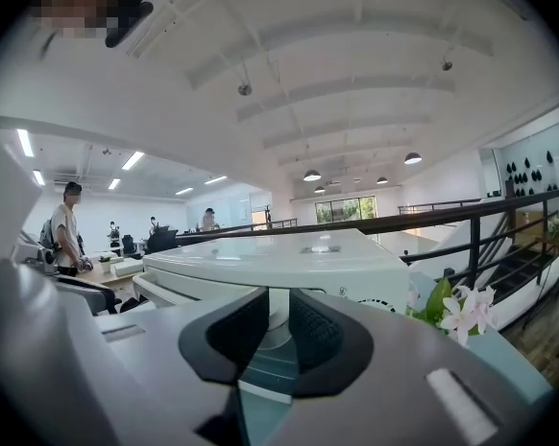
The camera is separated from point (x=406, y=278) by 86 mm.
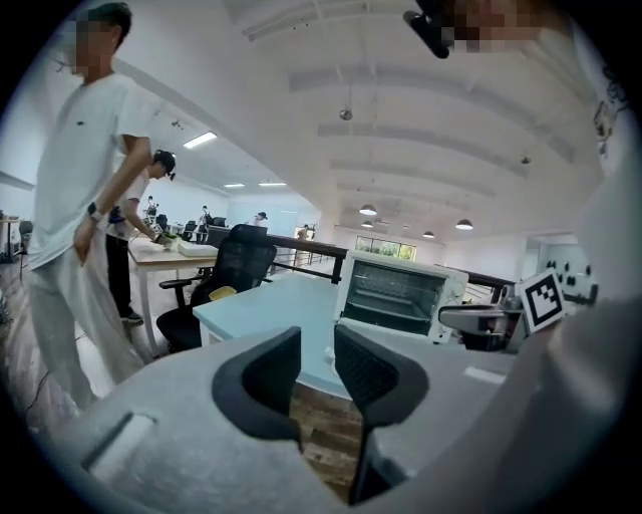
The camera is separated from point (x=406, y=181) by 3904 mm.
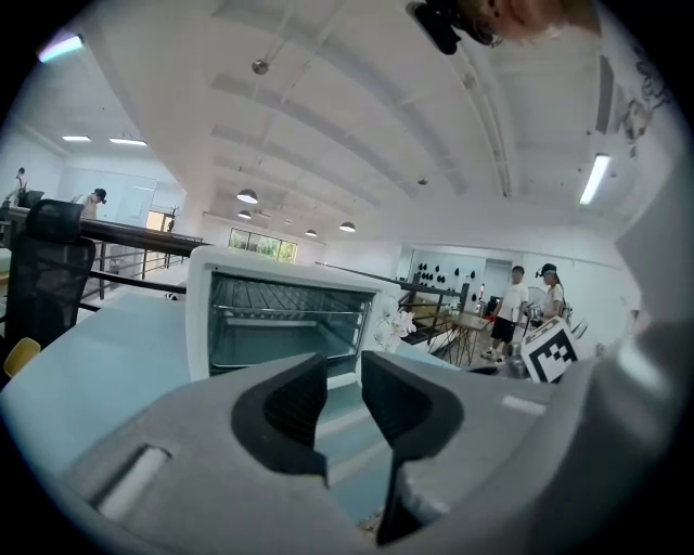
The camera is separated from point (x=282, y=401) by 63 mm.
